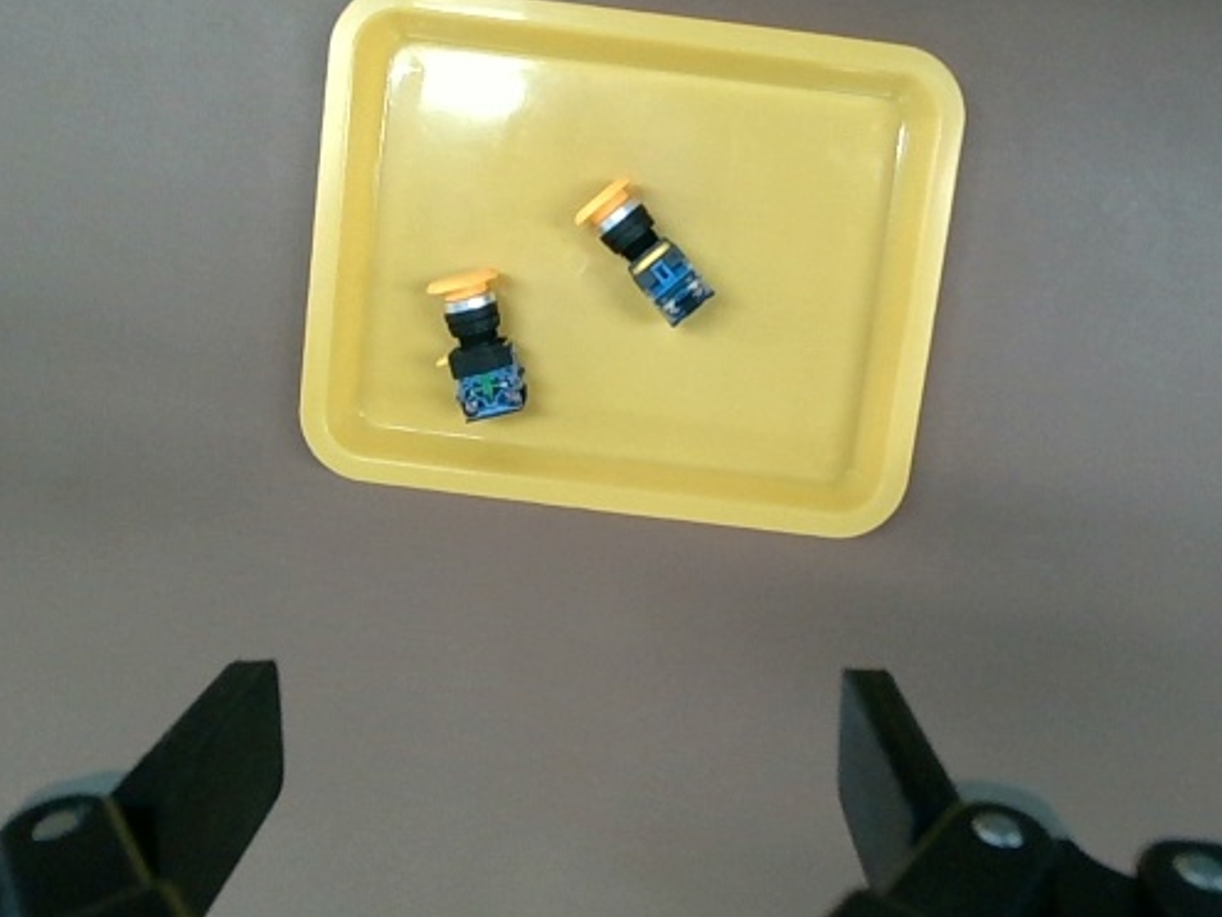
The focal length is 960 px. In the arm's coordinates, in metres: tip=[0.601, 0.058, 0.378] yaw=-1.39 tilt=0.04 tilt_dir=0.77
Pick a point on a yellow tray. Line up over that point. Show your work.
Yellow tray: at (787, 154)
Where the gripper would land: (620, 388)
Error right in the image ≈ 0.094 m
Error up in the image ≈ 0.130 m
Image right, in the arm's axes = (cos(yaw), sin(yaw)) = (cos(-1.39), sin(-1.39)) = (0.180, -0.984)
Image up, in the arm's axes = (-sin(yaw), cos(yaw)) = (0.984, 0.180)
Move = error right × image right + error up × image up = 0.094 × (0.180, -0.984) + 0.130 × (0.984, 0.180) = (0.145, -0.069) m
New position = tip + move = (0.601, 0.058) + (0.145, -0.069) = (0.746, -0.011) m
Distance to move = √(0.145² + (-0.069)²) = 0.161 m
Lined up before the move (within 0.02 m)? 0.161 ≥ 0.02, so no
